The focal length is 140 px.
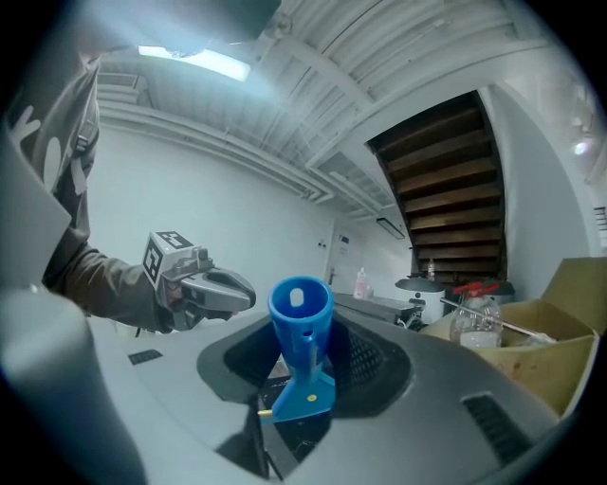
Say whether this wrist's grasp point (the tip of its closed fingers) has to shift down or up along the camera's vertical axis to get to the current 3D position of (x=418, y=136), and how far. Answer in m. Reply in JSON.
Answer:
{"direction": "up", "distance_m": 1.101}

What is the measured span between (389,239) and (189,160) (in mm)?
5051

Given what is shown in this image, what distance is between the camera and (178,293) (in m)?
0.173

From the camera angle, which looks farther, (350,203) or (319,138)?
(350,203)

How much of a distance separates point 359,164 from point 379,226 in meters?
2.656

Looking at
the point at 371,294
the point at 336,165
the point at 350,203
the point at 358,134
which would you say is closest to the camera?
the point at 371,294

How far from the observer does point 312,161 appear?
5.551 ft

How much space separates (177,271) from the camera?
0.568 feet

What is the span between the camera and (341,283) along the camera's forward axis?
2.856 metres

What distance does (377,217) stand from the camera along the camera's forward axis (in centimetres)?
271.1

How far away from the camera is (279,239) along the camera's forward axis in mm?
2206

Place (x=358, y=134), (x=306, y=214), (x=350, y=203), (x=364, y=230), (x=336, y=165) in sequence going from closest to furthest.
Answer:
1. (x=358, y=134)
2. (x=336, y=165)
3. (x=306, y=214)
4. (x=350, y=203)
5. (x=364, y=230)

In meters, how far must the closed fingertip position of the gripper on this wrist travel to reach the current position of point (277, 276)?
2.132

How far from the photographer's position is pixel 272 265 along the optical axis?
2113mm

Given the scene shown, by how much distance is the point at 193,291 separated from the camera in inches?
6.64

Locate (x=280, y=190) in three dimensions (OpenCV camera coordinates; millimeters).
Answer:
(-405, -830, 2265)

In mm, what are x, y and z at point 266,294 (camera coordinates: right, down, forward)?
(-566, 794, 2028)

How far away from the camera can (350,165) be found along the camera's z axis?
1.982 m

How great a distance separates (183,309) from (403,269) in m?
5.830

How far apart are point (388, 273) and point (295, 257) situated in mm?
3178

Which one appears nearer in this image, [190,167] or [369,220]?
[190,167]

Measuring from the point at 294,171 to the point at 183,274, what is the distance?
1992mm

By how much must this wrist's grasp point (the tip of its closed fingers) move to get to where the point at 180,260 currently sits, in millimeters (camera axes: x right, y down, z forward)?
(-192, -21, 80)

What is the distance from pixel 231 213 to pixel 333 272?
2.070m

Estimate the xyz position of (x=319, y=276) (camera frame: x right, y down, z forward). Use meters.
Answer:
(0.261, 0.642, 2.565)

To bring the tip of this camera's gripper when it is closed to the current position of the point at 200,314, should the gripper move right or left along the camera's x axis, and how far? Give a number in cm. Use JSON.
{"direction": "left", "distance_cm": 17.4}

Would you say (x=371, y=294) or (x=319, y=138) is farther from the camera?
(x=319, y=138)
